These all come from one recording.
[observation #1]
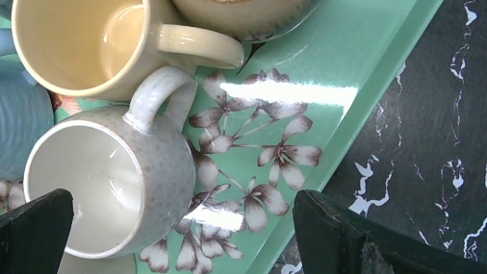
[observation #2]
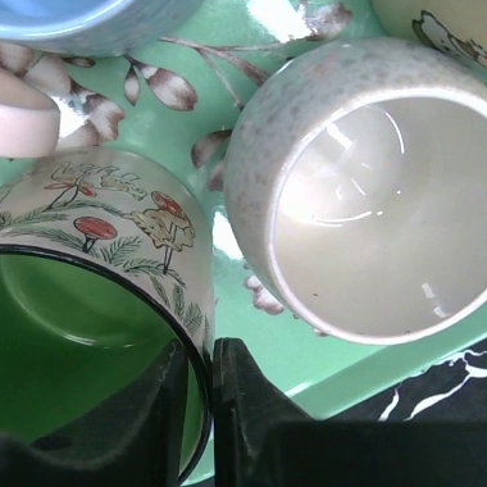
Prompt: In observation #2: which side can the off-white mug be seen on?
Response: Right

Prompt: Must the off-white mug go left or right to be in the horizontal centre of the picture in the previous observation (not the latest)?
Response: Right

